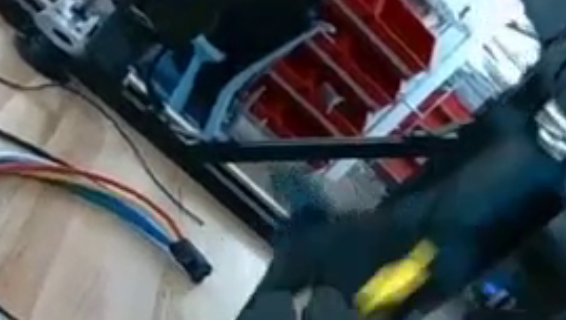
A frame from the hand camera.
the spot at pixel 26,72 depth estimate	62.5 cm
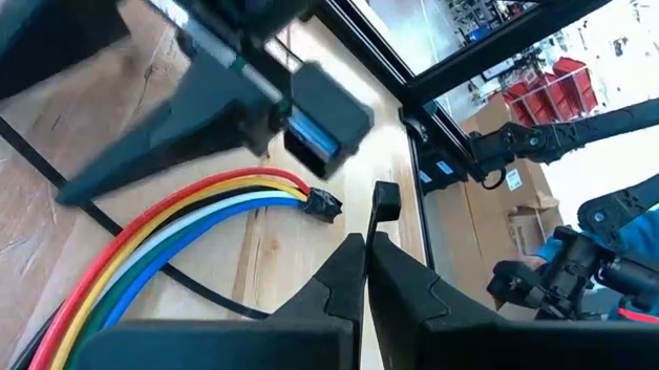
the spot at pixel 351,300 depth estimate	6.3 cm
